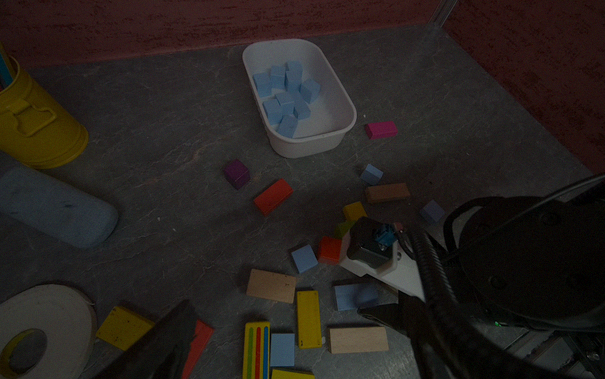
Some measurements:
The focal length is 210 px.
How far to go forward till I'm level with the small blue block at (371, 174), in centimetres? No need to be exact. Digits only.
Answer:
28
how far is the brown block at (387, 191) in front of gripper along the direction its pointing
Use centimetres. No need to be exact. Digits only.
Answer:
27
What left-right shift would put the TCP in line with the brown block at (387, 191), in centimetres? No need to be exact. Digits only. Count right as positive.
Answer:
15
